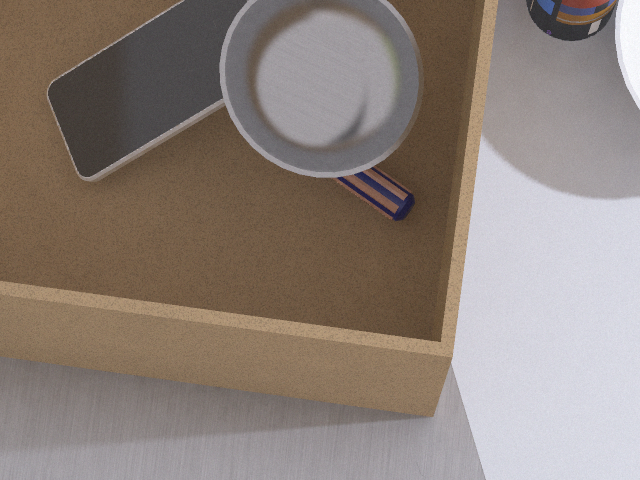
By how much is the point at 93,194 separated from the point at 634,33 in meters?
0.333

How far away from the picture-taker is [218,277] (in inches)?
48.14

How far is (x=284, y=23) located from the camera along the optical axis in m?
1.181

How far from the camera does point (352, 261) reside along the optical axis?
1.226 m

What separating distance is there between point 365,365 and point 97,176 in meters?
0.227

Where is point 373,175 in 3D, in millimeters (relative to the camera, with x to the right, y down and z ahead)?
(31, -37, 1218)

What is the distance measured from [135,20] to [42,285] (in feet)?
0.563

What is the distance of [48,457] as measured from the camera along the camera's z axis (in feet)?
3.933

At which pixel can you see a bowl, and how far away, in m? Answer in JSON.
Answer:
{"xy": [322, 82], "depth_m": 1.184}

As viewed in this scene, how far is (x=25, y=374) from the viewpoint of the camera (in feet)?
3.973

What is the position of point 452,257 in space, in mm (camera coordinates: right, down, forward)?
(66, 9, 1054)

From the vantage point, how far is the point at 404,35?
1174 mm

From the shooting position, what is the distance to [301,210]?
123.3cm

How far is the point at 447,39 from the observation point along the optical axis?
1261 mm

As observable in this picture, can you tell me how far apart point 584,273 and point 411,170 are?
0.118m
